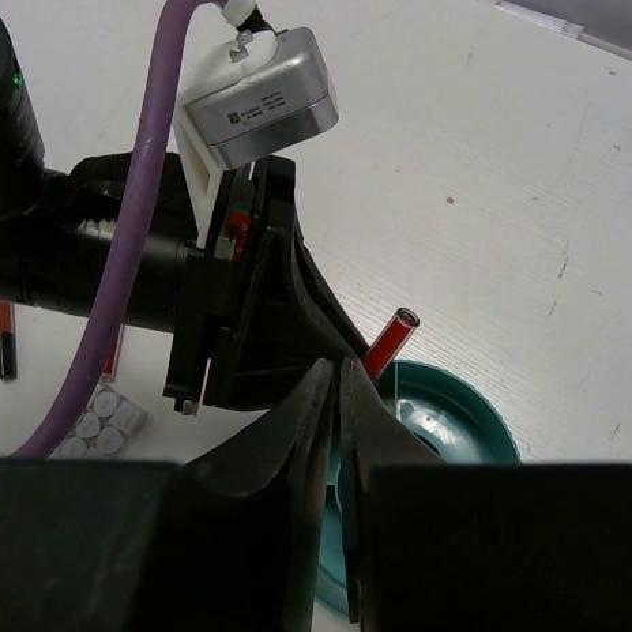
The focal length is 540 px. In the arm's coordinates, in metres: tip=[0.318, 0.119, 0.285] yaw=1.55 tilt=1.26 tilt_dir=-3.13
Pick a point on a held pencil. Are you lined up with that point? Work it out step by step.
Held pencil: pixel (390, 338)
Where the gripper would land, going straight down: (379, 466)
Gap right in the picture ≈ 0.013 m
Gap up in the picture ≈ 0.045 m
Picture right, in the arm's axes = (cos(yaw), sin(yaw)) = (cos(1.55), sin(1.55)) = (0.021, 1.000)
Picture up, in the arm's axes = (-sin(yaw), cos(yaw)) = (-1.000, 0.021)
Move = gap right * picture right + gap up * picture up = 0.013 * (0.021, 1.000) + 0.045 * (-1.000, 0.021) = (-0.045, 0.014) m
New position = tip + move = (0.318, 0.119) + (-0.045, 0.014) = (0.273, 0.133) m
Length of the move = sqrt((-0.045)^2 + 0.014^2) = 0.047 m
Lined up (within 0.02 m)? 0.047 >= 0.02, so no
